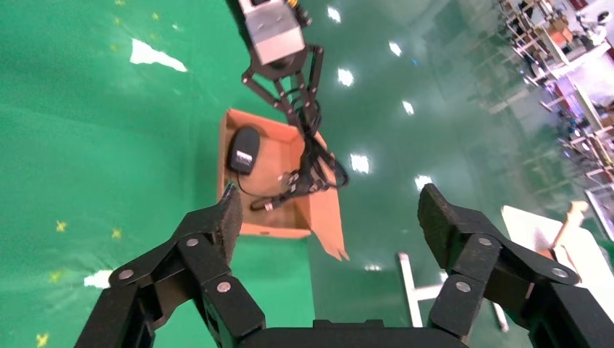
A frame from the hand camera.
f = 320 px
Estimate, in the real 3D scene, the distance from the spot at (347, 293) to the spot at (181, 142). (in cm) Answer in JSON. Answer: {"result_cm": 49.2}
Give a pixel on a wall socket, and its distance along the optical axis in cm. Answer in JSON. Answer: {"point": null, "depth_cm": null}
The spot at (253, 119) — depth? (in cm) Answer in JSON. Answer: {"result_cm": 68.2}
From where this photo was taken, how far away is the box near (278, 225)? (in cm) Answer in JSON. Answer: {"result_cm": 66.9}
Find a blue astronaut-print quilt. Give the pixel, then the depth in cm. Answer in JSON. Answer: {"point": null, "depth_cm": null}
